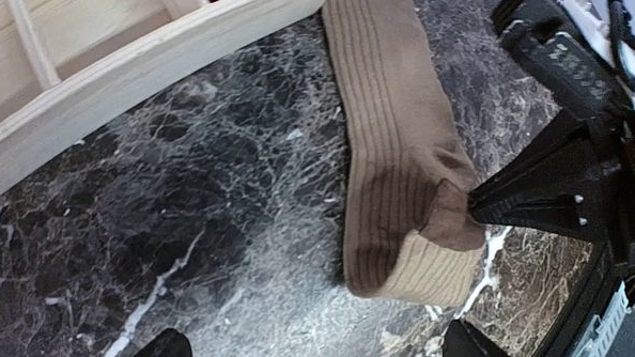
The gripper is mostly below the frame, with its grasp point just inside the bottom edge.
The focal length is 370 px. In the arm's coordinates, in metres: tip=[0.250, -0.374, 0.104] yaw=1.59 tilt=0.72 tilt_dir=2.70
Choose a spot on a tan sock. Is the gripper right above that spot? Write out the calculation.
Tan sock: at (415, 243)
Where the gripper would land: (252, 296)
Offset right in the image: about 0.066 m
Offset up in the image: about 0.027 m
Image right, in the arm's axes = (cos(yaw), sin(yaw)) = (cos(1.59), sin(1.59)) = (-0.019, 1.000)
Image up, in the arm's axes = (-sin(yaw), cos(yaw)) = (-1.000, -0.019)
Move = offset right * image right + offset up * image up = 0.066 * (-0.019, 1.000) + 0.027 * (-1.000, -0.019) = (-0.028, 0.065) m
New position = tip + move = (0.250, -0.374) + (-0.028, 0.065) = (0.222, -0.309) m
Distance to move = sqrt((-0.028)^2 + 0.065^2) = 0.071 m
Lined up (within 0.02 m)? 0.071 >= 0.02, so no
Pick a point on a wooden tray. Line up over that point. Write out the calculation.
Wooden tray: at (94, 16)
Where the gripper would land: (252, 296)
Offset right in the image: about -0.095 m
Offset up in the image: about 0.147 m
Image right, in the arm's axes = (cos(yaw), sin(yaw)) = (cos(1.59), sin(1.59)) = (-0.019, 1.000)
Image up, in the arm's axes = (-sin(yaw), cos(yaw)) = (-1.000, -0.019)
Move = offset right * image right + offset up * image up = -0.095 * (-0.019, 1.000) + 0.147 * (-1.000, -0.019) = (-0.145, -0.098) m
New position = tip + move = (0.250, -0.374) + (-0.145, -0.098) = (0.105, -0.472) m
Distance to move = sqrt((-0.145)^2 + (-0.098)^2) = 0.175 m
Lined up already (within 0.02 m)? 0.175 >= 0.02, so no
